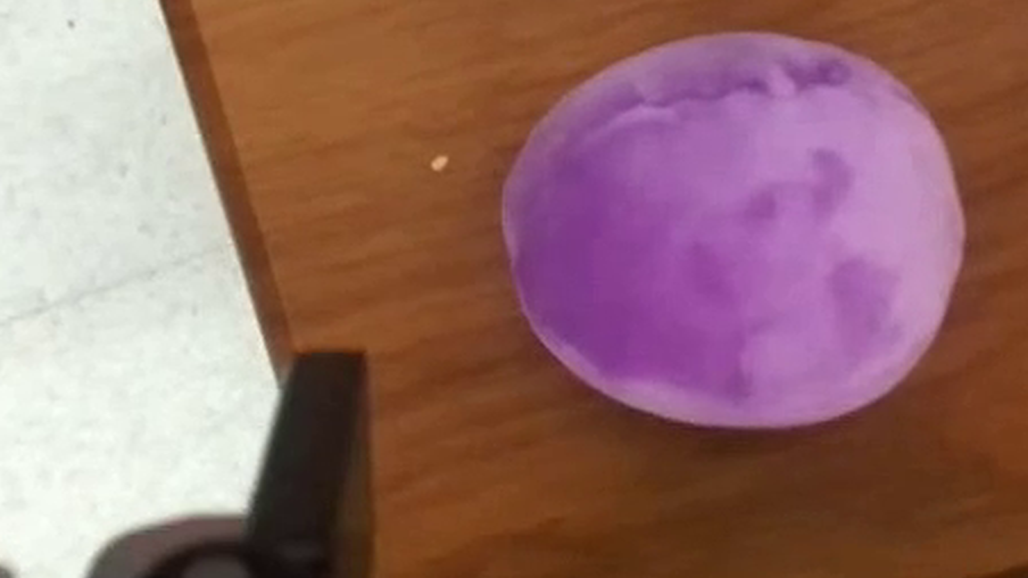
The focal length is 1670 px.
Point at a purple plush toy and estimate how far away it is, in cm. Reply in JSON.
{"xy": [726, 199], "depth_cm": 23.3}
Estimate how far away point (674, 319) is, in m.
0.235
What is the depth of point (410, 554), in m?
0.298
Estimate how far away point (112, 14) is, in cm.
102.7
